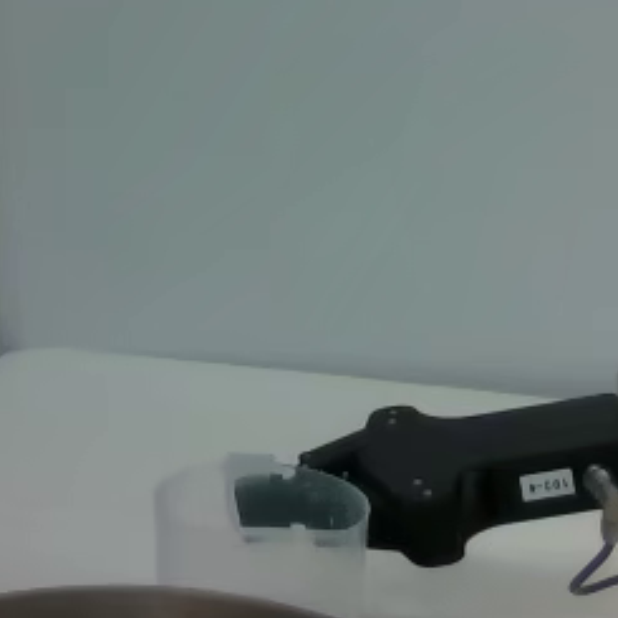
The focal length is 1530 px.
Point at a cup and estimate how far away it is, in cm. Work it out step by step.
Pixel: (240, 530)
Endpoints: (155, 507), (365, 549)
Size in the image = sqrt((365 - 155)**2 + (549 - 507)**2) = 214 px
Physical size ~ 7.4 cm
Distance = focal length * physical size / size in the image = 1530 * 7.4 / 214 = 52.9 cm
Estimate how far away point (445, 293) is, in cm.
86.6
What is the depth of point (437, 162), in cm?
85.1
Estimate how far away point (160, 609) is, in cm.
44.0
